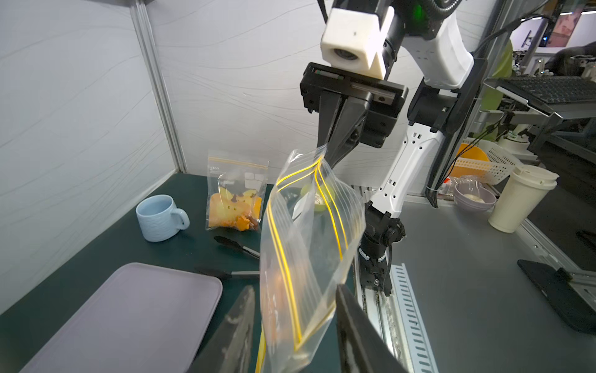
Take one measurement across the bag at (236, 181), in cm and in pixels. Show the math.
True size ≈ 19.9 cm
Edge pixels: (233, 227), (238, 155)
Size in pixels = √((238 − 233)² + (227 − 155)²) = 72 px
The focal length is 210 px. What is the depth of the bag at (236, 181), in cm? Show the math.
Depth = focal length × true size / size in pixels = 210 × 19.9 / 72 = 58.0 cm
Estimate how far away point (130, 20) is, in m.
0.650
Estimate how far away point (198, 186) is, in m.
0.805
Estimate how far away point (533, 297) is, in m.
0.478
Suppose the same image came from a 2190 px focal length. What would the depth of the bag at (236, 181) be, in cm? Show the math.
Depth = focal length × true size / size in pixels = 2190 × 19.9 / 72 = 605.3 cm
